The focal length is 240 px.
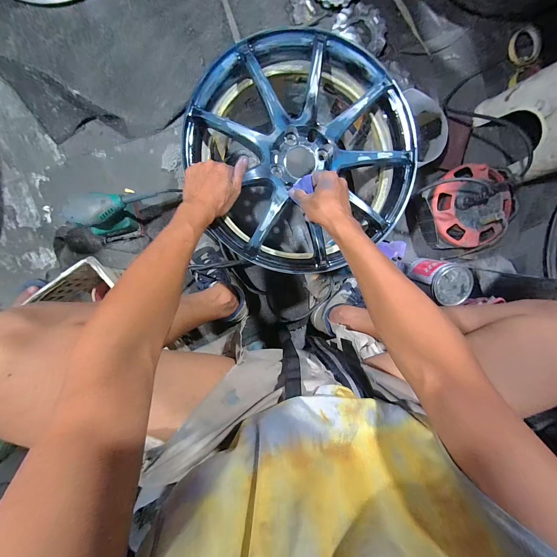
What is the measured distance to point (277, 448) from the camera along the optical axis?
234mm

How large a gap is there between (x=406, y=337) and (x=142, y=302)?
29.9 centimetres

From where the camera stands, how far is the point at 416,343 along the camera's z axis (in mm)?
282

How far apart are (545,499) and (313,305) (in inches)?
20.19

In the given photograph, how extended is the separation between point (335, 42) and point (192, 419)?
0.66 m

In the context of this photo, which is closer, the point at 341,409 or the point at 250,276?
the point at 341,409

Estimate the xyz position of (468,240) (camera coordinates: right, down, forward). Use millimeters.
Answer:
(479, -95, 606)

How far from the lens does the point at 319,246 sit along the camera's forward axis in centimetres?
45.7

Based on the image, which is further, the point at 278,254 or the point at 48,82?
the point at 48,82

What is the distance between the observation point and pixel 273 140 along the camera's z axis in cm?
45.4

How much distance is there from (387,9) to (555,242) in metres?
0.77

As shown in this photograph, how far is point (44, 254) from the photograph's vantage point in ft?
2.07

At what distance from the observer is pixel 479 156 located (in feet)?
2.19

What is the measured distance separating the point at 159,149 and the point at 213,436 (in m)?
0.66

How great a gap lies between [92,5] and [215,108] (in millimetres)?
477

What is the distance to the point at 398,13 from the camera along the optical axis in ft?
2.05

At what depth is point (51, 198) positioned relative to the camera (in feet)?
2.02

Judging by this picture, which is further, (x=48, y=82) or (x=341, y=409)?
(x=48, y=82)

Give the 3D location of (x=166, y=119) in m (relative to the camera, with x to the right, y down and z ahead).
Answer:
(-0.286, -0.406, 0.614)

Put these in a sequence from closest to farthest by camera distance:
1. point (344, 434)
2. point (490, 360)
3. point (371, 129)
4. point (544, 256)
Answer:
point (344, 434) < point (490, 360) < point (371, 129) < point (544, 256)

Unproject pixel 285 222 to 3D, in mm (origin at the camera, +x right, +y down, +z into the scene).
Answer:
(18, -152, 651)

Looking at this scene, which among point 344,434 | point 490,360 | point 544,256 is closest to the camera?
point 344,434

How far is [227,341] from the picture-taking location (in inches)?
21.55
